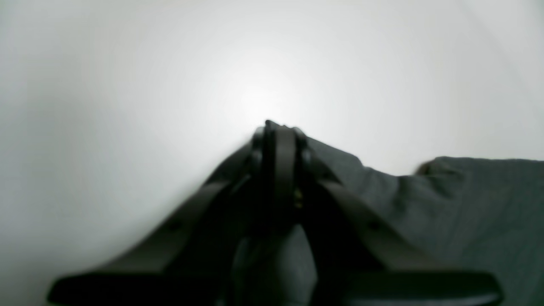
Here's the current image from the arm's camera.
Tell me the distance from the viewpoint to point [511, 124]. Tell me briefly.
Around 0.189 meters.
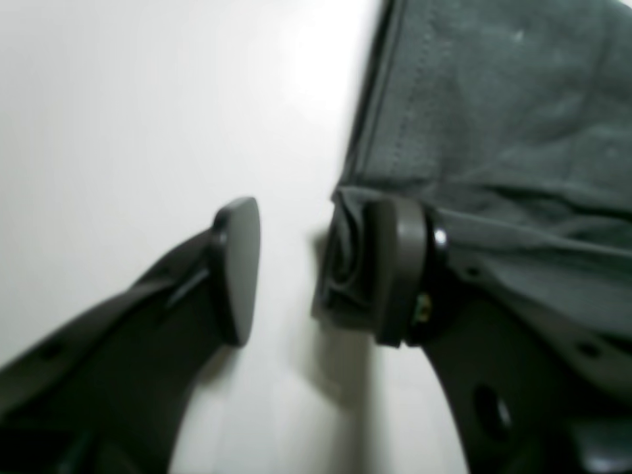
Tell me the distance from the viewpoint to point [127, 236]. Tell me briefly.
Around 0.123 meters.
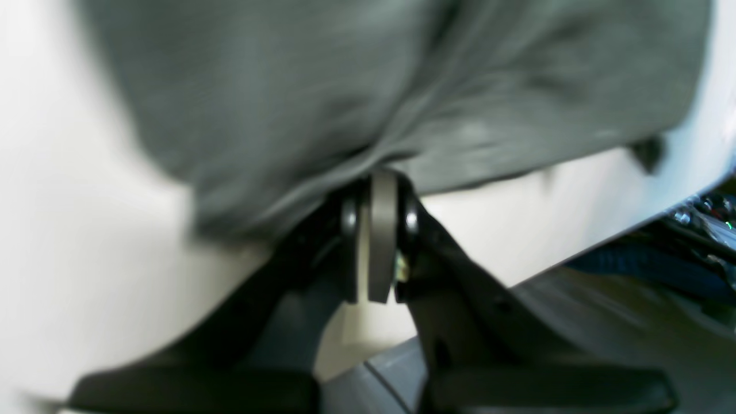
Tell me the distance from the viewpoint to point [280, 397]. Tell me briefly.
Around 0.041 meters.
